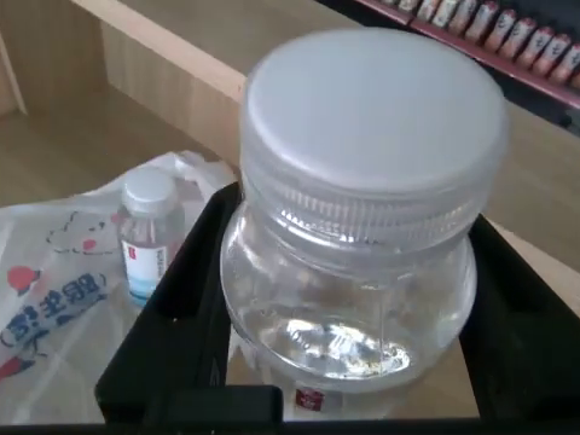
What's the spatial distance between the bag located at (x=35, y=302) and point (x=144, y=257) in centimeters? No need to be exact. Approximately 13 centimetres.
Which object, point (x=30, y=94) or the bag located at (x=35, y=302), has more distance to the camera? Point (x=30, y=94).
camera to point (x=557, y=215) distance pls
Report lengths in centimeters. No need to be exact. Approximately 25 centimetres.
Give me the range from the camera to point (x=137, y=53). Report lengths in centimeters. No need to be exact. Approximately 58 centimetres.
Compute the depth of point (x=6, y=364) in camera coordinates. Report lengths in centimeters. No need to be exact. Approximately 34 centimetres.
